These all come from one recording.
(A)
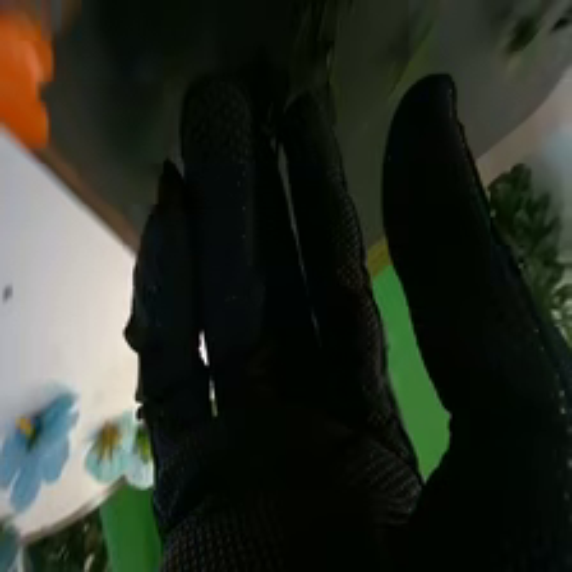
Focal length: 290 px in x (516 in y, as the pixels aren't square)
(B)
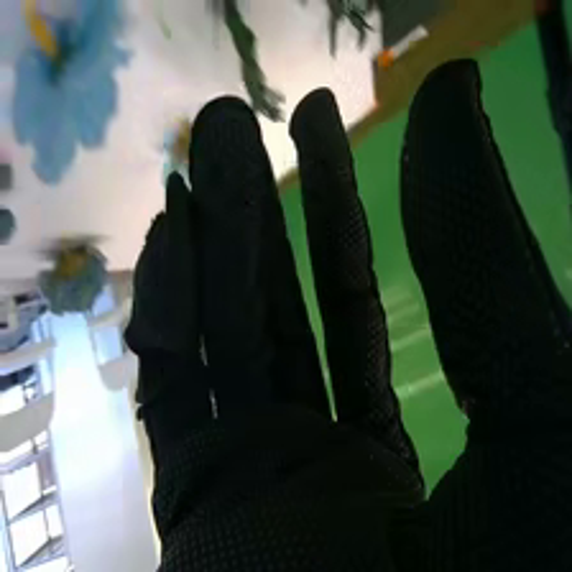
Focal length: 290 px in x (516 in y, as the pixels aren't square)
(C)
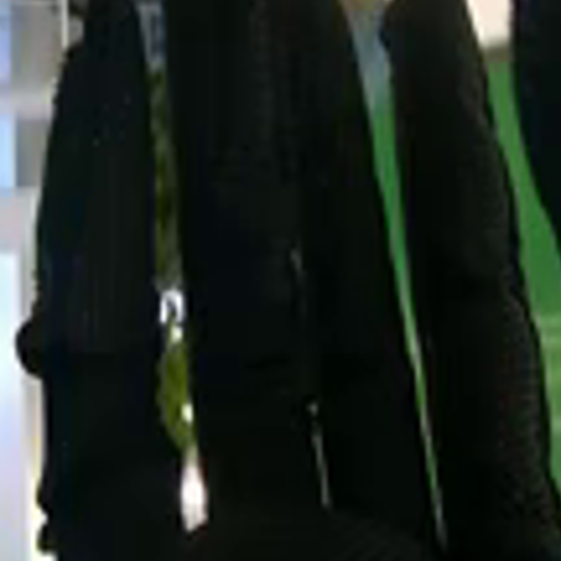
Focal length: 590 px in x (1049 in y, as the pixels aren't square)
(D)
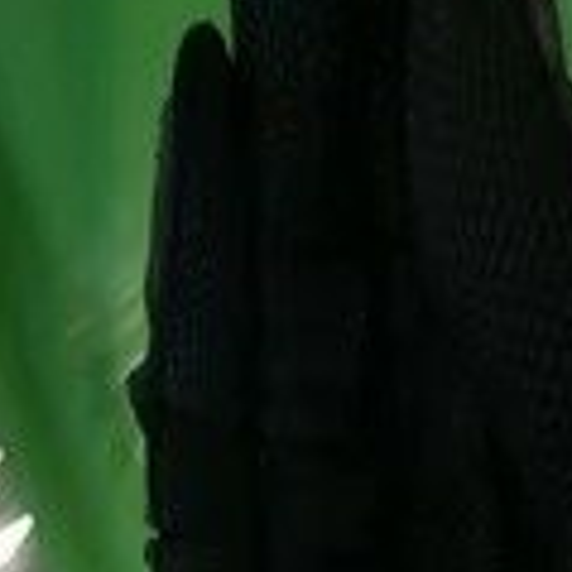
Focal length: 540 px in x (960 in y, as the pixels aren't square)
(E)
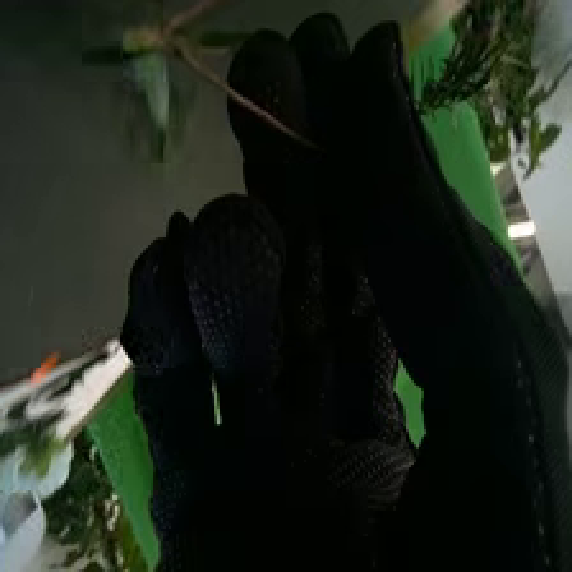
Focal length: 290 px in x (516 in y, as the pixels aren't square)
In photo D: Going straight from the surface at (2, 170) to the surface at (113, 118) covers 24.1cm.
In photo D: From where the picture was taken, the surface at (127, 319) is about 149.9cm away.
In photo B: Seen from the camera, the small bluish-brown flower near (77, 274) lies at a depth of 23.0cm.
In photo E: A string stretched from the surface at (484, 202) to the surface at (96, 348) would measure 146.4cm.
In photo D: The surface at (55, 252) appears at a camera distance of 141.3cm.
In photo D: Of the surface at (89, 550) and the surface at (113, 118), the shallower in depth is the surface at (113, 118).
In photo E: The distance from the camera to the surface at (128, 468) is 137.1cm.
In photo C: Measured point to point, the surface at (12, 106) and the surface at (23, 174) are 18.9cm apart.
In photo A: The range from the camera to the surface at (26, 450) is 19.0cm.
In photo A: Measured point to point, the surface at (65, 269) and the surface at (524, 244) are 293.2cm apart.
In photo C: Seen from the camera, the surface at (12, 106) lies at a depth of 264.3cm.
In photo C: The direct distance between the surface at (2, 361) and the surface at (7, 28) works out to 82.6cm.
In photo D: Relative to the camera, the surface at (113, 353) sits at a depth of 150.9cm.
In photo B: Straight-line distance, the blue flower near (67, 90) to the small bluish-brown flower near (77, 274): 16.0cm.
